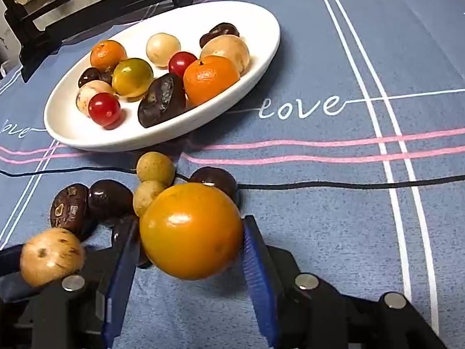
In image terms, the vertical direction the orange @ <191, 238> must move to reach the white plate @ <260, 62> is up.
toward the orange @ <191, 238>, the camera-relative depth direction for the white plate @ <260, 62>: closer
